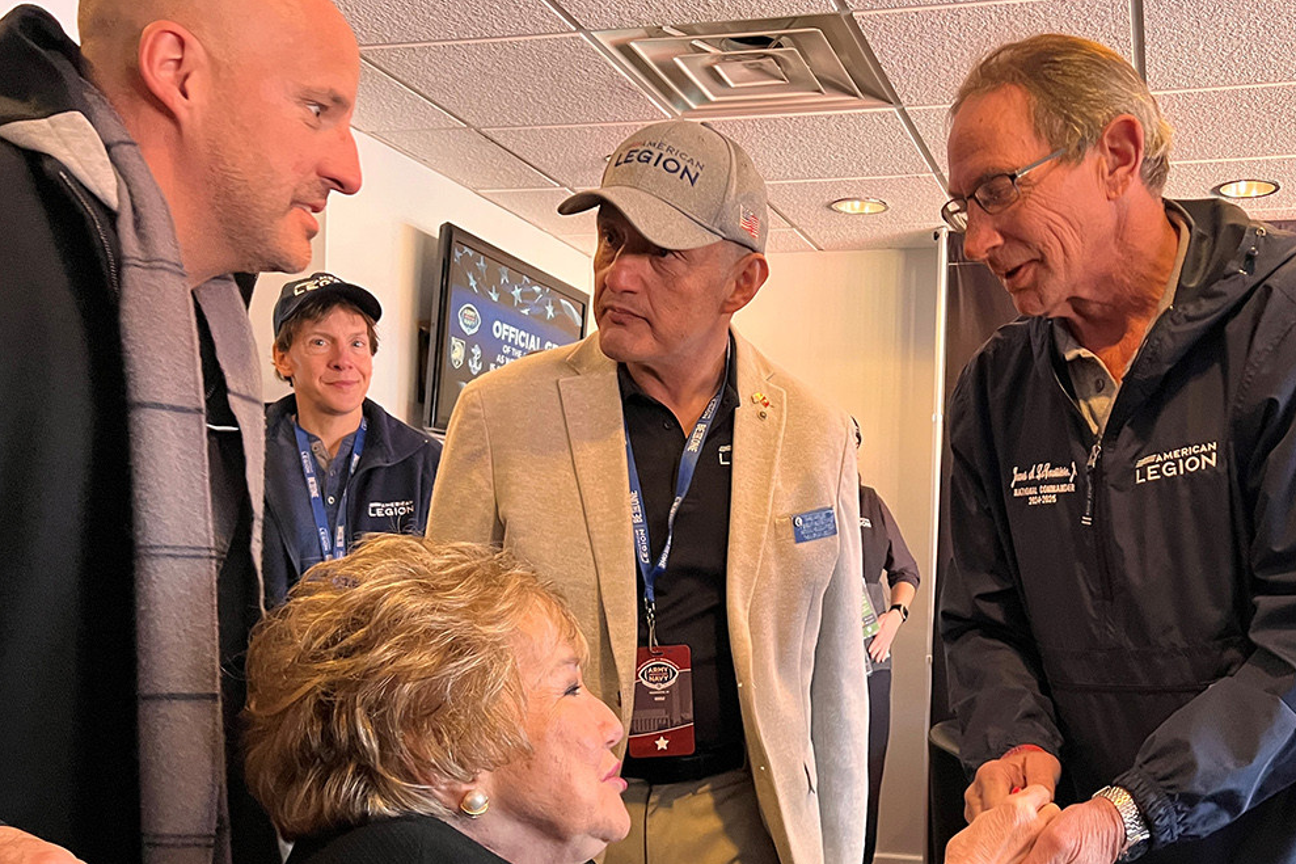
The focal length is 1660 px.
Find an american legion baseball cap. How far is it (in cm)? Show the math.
Location: (683, 188)
Edge pixels: (557, 206), (763, 203)
Apparent span = √((763 − 557)² + (206 − 203)²) = 206 px
True span ≈ 25.2 cm
Depth = focal length × true span / apparent span = 1660 × 25.2 / 206 = 203.1 cm
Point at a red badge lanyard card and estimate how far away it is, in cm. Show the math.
Location: (655, 656)
Edge pixels: (655, 751), (726, 374)
Apparent span = √((726 − 655)² + (751 − 374)²) = 384 px
True span ≈ 46.0 cm
Depth = focal length × true span / apparent span = 1660 × 46.0 / 384 = 198.9 cm
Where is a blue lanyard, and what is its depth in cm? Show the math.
Location: (672, 500)
Edge pixels: (653, 641), (733, 346)
Apparent span = √((733 − 653)² + (641 − 346)²) = 306 px
True span ≈ 37.3 cm
Depth = focal length × true span / apparent span = 1660 × 37.3 / 306 = 202.3 cm
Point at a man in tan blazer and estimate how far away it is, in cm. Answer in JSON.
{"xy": [691, 573], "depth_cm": 204.1}
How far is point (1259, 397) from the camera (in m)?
1.65
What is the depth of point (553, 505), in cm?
201.1
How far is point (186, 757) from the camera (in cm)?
133.0
